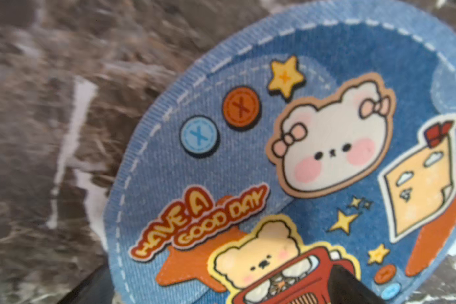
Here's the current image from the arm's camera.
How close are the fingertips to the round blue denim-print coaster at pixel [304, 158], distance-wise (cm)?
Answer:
5.8 cm
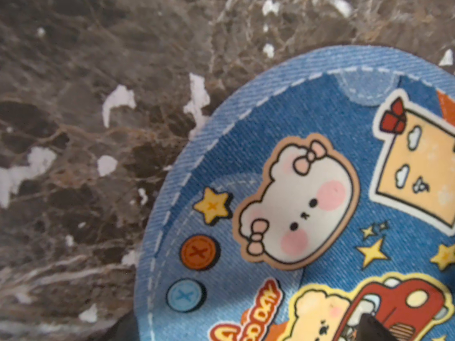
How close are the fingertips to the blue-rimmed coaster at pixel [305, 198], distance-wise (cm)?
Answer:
4.9 cm
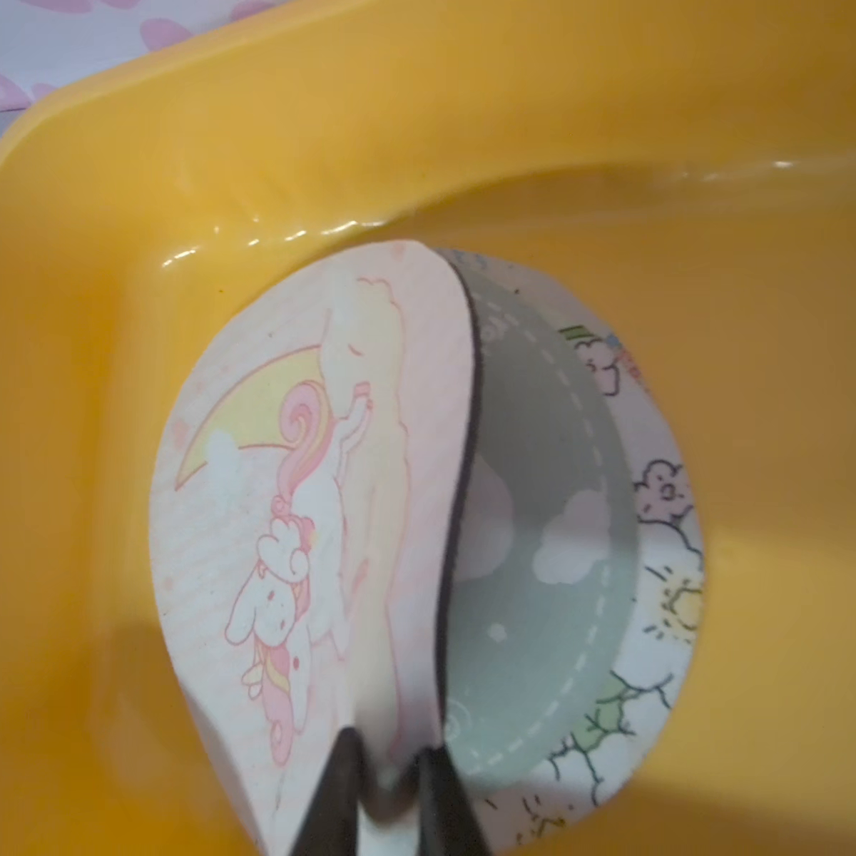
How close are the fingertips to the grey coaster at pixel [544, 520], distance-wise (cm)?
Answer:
6.9 cm
